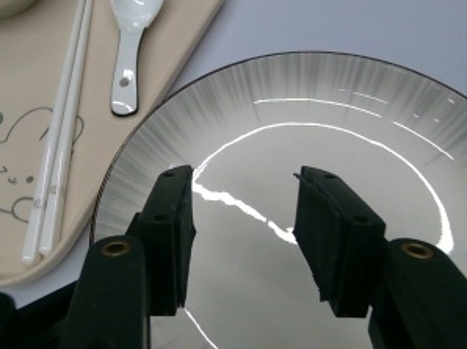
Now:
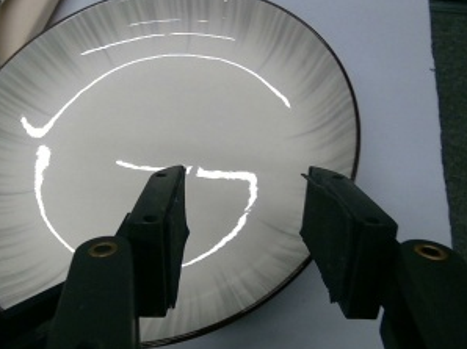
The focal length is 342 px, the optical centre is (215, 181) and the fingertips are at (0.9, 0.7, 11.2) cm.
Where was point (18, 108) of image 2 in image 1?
[161, 153]
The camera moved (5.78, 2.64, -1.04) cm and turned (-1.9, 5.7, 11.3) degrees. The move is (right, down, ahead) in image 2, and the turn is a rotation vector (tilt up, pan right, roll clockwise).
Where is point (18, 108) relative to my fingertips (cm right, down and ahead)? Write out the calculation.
In image 1: (161, 153)
Lens distortion: small
With the camera's turn undone = (161, 153) rotated by (1.9, -5.7, -11.3) degrees = (120, 156)
Disparity in x = 120 - 18 = 102 px
Pixels from centre = 120 - 215 = -95 px
Depth = (focal length × move right - pixels from centre × move ahead) / disparity = (342 × 5.78 - (-95) × (-1.04)) / 102 = (1976.76 - 98.8) / 102 = 1877.96 / 102 = 18.4 cm
Right of the camera = (x - centre x) × depth / focal length = (18 - 215) × 18.4 / 342 = -10.6 cm
Down from the camera = (y - centre y) × depth / focal length = (108 - 181) × 18.4 / 342 = -3.9 cm
From the fingertips = (right, down, depth) - fingertips = (-10.6, -3.9, 18.4) - (0.9, 0.7, 11.2) = (-11.5, -4.6, 7.2) cm
Is that point where the fingertips would close? no
